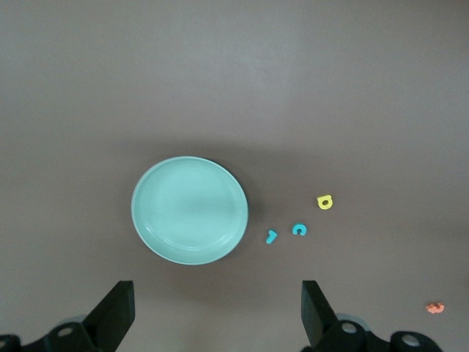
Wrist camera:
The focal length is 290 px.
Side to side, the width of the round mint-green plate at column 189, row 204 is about 7.8 in.
